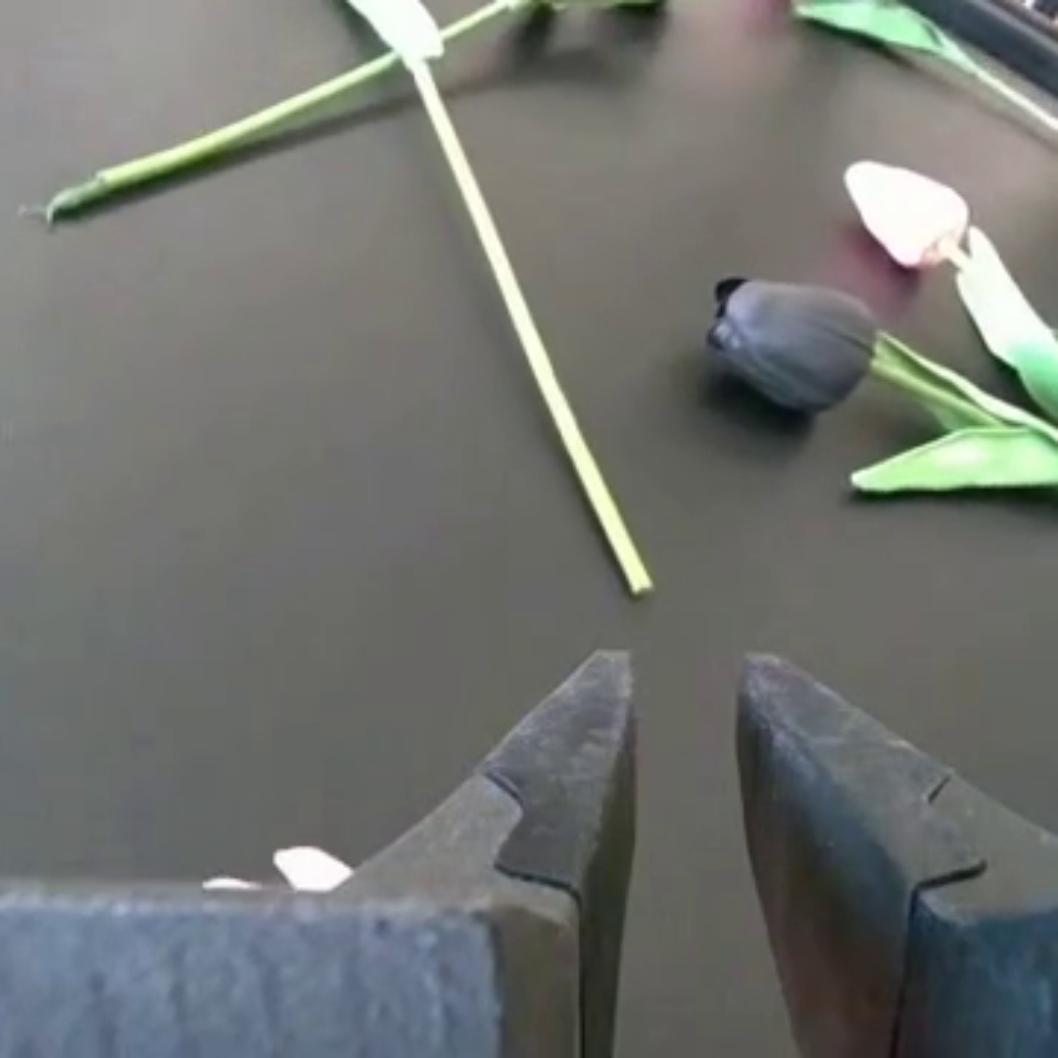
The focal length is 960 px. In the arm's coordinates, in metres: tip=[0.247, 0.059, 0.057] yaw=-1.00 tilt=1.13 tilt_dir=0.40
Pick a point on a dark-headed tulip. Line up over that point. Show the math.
Dark-headed tulip: at (794, 348)
Going straight down, the gripper lands at: (530, 922)
Error right in the image ≈ 0.055 m
Error up in the image ≈ 0.147 m
Image right, in the arm's axes = (cos(yaw), sin(yaw)) = (cos(-1.00), sin(-1.00)) = (0.540, -0.841)
Image up, in the arm's axes = (-sin(yaw), cos(yaw)) = (0.841, 0.540)
Move = error right × image right + error up × image up = 0.055 × (0.540, -0.841) + 0.147 × (0.841, 0.540) = (0.153, 0.033) m
Target = tip + move = (0.247, 0.059) + (0.153, 0.033) = (0.400, 0.092) m
Length of the move = √(0.153² + 0.033²) = 0.157 m
Lined up before the move (within 0.02 m)? 0.157 ≥ 0.02, so no
